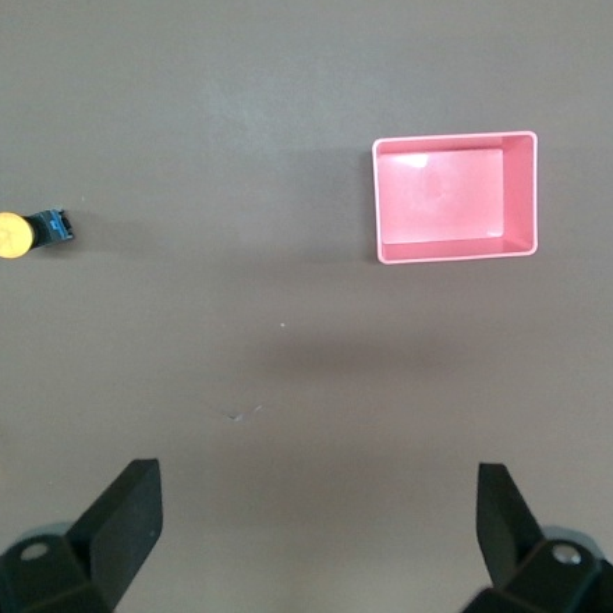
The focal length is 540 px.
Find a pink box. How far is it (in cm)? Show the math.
Pixel: (454, 194)
Endpoints: (376, 201), (535, 193)
Size in pixels = sqrt((535 - 376)^2 + (201 - 193)^2) = 159 px
Actual size ≈ 15.2 cm
Distance = focal length * actual size / size in pixels = 540 * 15.2 / 159 = 51.6 cm
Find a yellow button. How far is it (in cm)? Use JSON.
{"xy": [9, 236], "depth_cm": 45.2}
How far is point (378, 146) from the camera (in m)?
0.480
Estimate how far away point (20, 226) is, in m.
0.452
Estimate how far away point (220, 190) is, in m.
0.531
